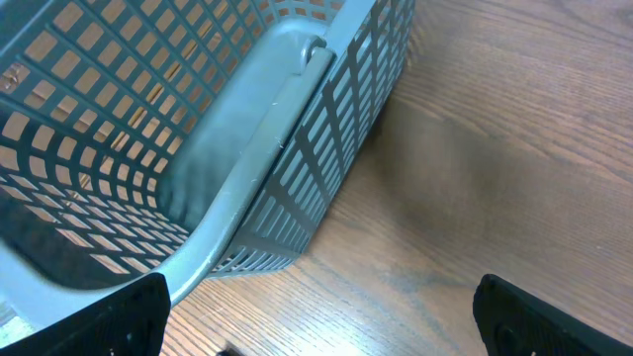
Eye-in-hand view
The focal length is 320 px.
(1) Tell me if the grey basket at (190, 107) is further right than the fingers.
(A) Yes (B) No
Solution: (B)
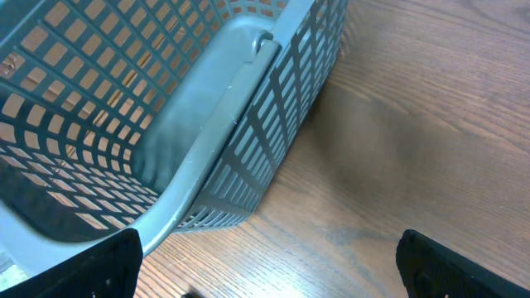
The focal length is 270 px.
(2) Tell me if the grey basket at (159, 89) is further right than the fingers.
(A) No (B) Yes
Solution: (A)
